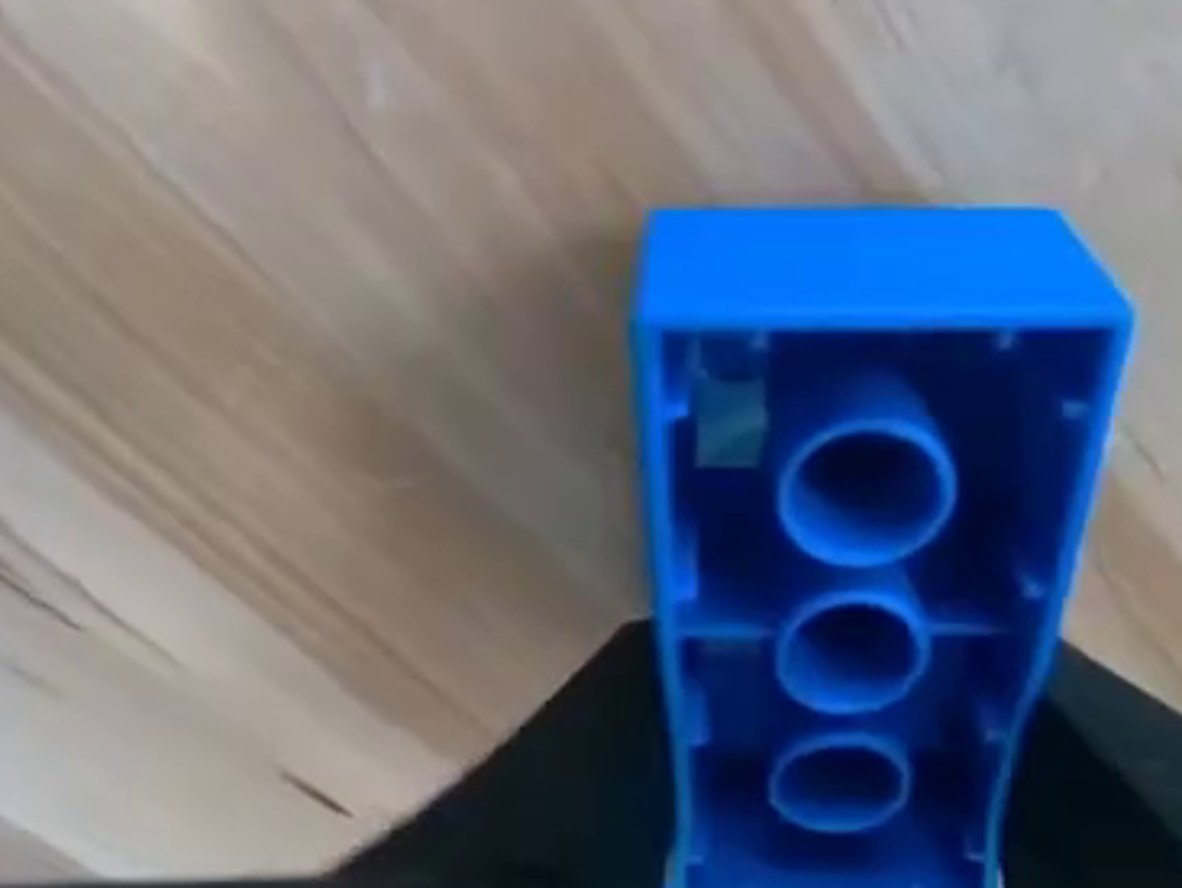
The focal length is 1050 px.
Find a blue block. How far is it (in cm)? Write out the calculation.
Position in the image: (876, 347)
Edge pixels: (653, 560), (1073, 560)
Size in the image = 1073 - 653 = 420 px
Real size ≈ 3.1 cm
Depth = focal length · real size / size in the image = 1050 · 3.1 / 420 = 7.8 cm
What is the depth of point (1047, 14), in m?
0.081
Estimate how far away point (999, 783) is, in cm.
8.8
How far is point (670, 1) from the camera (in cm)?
8.1
